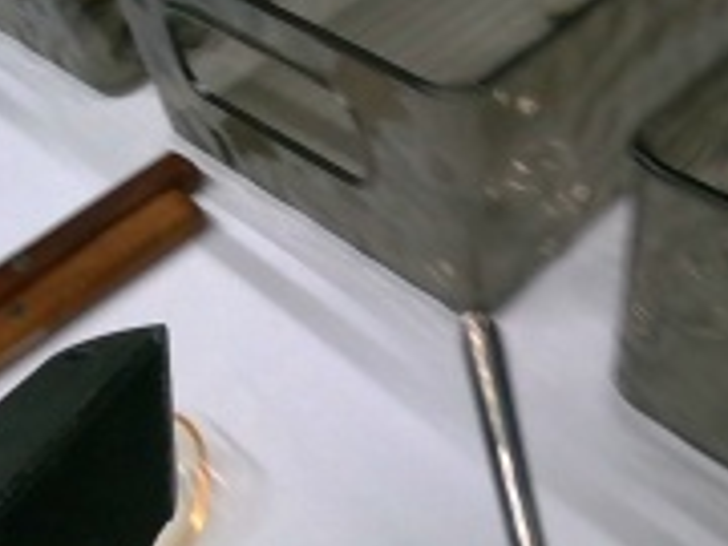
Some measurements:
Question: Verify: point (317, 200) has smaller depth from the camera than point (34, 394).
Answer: no

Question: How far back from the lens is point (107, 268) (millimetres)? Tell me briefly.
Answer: It's 264 mm away.

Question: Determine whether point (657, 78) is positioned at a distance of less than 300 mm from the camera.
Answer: yes

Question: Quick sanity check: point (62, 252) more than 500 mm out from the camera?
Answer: no

